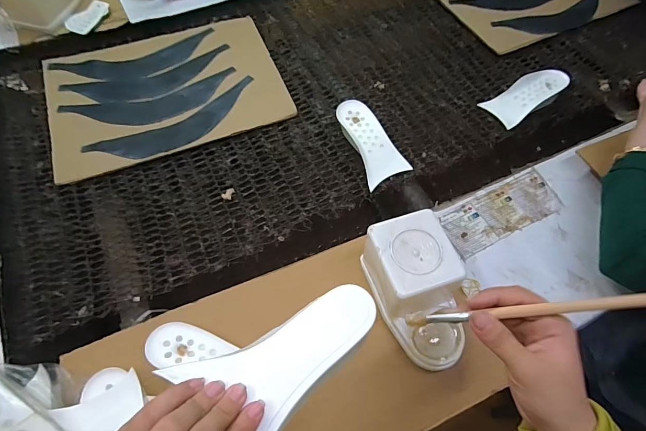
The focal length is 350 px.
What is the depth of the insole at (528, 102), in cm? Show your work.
Edges: (494, 116), (565, 72)
True size ≈ 17.8 cm
Size in the image = √((565 - 494)² + (116 - 72)²) = 84 px
Distance = focal length · true size / size in the image = 350 · 17.8 / 84 = 74.2 cm
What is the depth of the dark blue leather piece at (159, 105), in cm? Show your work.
Edges: (57, 110), (235, 70)
True size ≈ 38.6 cm
Size in the image = √((235 - 57)² + (110 - 70)²) = 182 px
Distance = focal length · true size / size in the image = 350 · 38.6 / 182 = 74.2 cm
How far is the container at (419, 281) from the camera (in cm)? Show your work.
Edges: (390, 219), (451, 367)
True size ≈ 22.0 cm
Size in the image = √((451 - 390)² + (367 - 219)²) = 160 px
Distance = focal length · true size / size in the image = 350 · 22.0 / 160 = 48.1 cm
